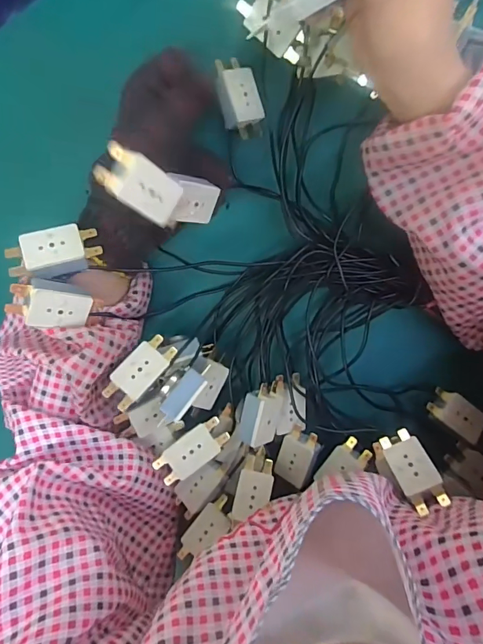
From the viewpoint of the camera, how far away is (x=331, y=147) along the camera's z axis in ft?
1.131

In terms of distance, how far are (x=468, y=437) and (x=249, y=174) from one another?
27.7 cm

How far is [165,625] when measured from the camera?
226 mm

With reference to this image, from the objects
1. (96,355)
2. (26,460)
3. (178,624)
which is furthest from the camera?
(26,460)

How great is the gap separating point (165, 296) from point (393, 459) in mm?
224

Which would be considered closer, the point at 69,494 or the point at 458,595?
the point at 458,595

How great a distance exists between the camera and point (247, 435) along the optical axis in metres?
0.320

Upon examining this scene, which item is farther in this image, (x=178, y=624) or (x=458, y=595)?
(x=178, y=624)

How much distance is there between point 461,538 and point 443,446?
0.157 metres

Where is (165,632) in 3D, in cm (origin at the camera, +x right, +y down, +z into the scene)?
(-4.0, 16.3, 22.2)

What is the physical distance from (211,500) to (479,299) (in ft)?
0.840

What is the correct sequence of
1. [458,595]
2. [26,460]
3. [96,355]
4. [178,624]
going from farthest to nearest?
1. [26,460]
2. [96,355]
3. [178,624]
4. [458,595]

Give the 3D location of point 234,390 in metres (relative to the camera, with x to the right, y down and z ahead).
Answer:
(-0.006, 0.060, 0.373)

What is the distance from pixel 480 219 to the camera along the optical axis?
0.259 m

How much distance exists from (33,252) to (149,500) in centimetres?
20.9

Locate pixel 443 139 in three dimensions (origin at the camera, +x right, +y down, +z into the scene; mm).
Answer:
(115, -103, 240)

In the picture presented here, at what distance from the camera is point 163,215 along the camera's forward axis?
261 mm

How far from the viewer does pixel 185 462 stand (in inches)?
12.79

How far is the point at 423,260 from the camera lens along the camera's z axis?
29.9 cm

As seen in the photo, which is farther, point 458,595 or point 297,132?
point 297,132

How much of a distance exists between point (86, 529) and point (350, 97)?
37.1 centimetres

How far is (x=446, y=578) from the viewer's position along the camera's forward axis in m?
0.208

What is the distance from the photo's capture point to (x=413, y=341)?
0.370 m
